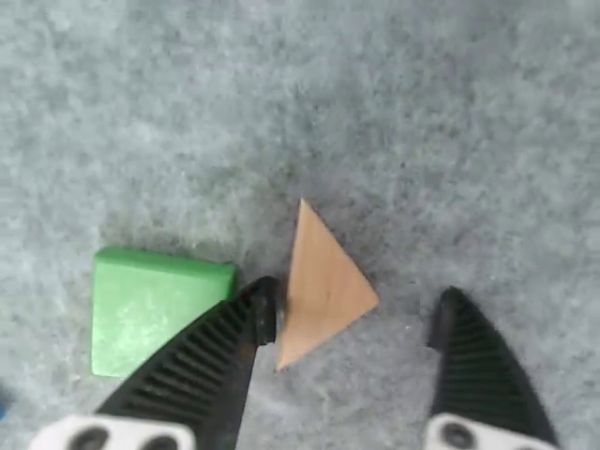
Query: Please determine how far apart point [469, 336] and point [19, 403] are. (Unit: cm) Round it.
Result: 14 centimeters
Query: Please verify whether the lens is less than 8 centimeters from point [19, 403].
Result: No
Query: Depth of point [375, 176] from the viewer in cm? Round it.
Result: 12 centimeters
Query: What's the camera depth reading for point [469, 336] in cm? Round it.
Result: 10 centimeters
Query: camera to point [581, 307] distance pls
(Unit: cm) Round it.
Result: 13 centimeters
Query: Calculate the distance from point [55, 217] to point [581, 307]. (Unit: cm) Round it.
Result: 16 centimeters
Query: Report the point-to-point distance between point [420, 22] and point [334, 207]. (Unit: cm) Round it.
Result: 5 centimeters
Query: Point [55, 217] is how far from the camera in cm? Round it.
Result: 12 centimeters
